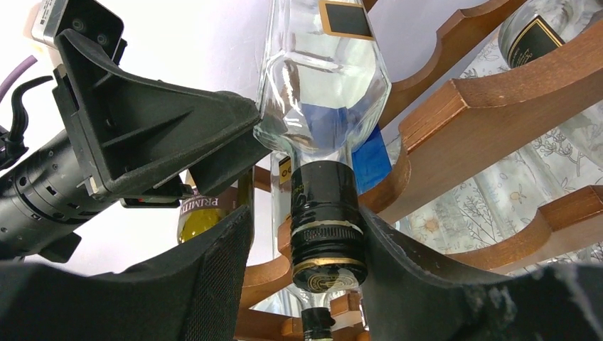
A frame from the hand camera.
**Question:** How far back from point (546, 106) is point (104, 97) along the optical axis?
**Answer:** 0.07 meters

**Question:** Which sits further from the lens, point (29, 176) or point (235, 201)?
**Answer:** point (235, 201)

**Question:** Which object has the greater depth, point (363, 212) or point (212, 171)?
**Answer:** point (212, 171)

**Question:** Any idea how far point (340, 149) is from point (29, 176)?
**Answer:** 0.19 meters

**Question:** For the log: distance between point (363, 212) and point (546, 106)?
**Answer:** 0.07 meters

